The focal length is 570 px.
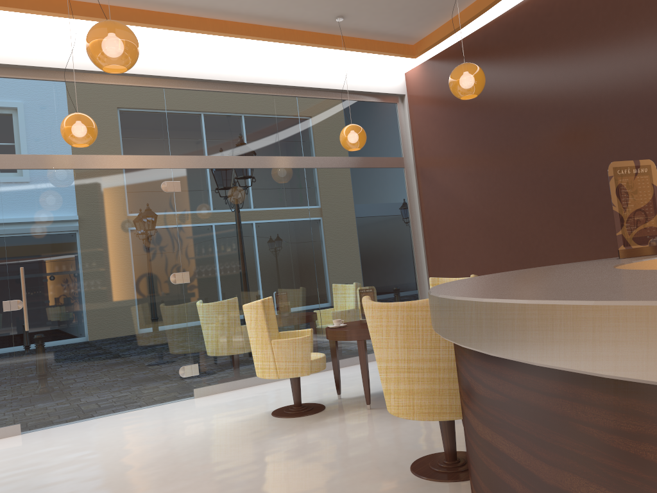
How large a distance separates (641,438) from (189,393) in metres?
5.81

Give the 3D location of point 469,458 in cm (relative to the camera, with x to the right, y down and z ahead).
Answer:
(35, 53, 143)

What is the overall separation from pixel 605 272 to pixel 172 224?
17.4ft

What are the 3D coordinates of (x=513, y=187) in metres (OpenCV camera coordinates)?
(2.05, -0.65, 6.31)

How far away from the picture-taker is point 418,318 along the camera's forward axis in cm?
294

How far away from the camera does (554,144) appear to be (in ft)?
18.9

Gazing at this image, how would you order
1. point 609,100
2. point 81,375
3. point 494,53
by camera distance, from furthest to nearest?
point 494,53
point 81,375
point 609,100

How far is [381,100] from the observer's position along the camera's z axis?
771 cm

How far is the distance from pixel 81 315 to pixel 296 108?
3.46 meters

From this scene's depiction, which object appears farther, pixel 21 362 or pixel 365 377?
pixel 21 362

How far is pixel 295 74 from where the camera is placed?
7.00m

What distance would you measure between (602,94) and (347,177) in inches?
124

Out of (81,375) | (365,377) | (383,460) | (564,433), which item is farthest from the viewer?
(81,375)

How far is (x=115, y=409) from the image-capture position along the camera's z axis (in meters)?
5.71

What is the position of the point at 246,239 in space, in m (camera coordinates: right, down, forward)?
(-0.95, -0.09, 6.57)

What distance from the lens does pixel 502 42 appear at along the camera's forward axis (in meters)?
6.30

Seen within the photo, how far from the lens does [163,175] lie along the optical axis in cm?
617

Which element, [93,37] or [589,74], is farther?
[589,74]

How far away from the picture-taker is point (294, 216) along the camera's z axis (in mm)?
6904

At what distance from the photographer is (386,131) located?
25.3 ft

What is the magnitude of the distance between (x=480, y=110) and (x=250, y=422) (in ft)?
14.3

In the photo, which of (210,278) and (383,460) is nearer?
(383,460)

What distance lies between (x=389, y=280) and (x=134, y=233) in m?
3.27
